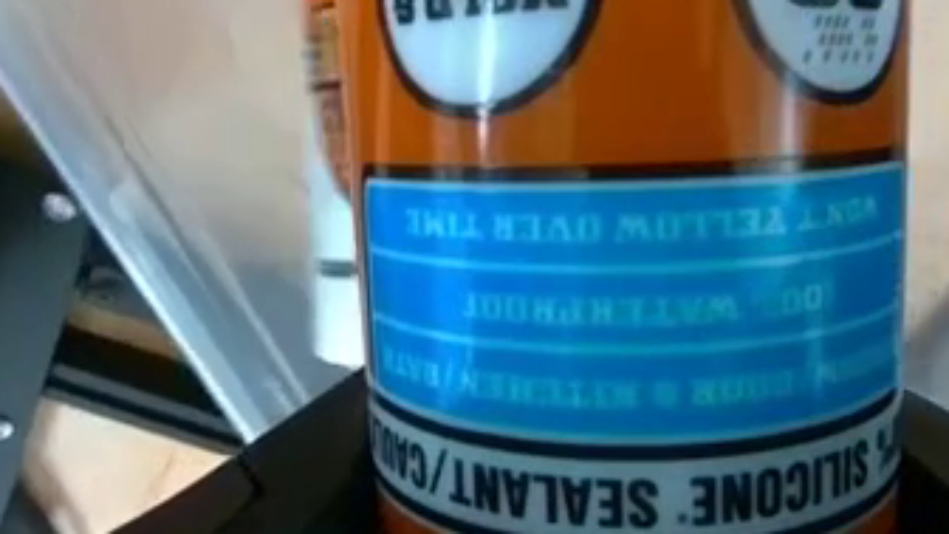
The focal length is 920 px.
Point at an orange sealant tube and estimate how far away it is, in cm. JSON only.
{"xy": [614, 134], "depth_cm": 6.0}
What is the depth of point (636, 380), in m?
0.06
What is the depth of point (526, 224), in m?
0.06
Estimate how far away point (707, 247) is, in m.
0.06
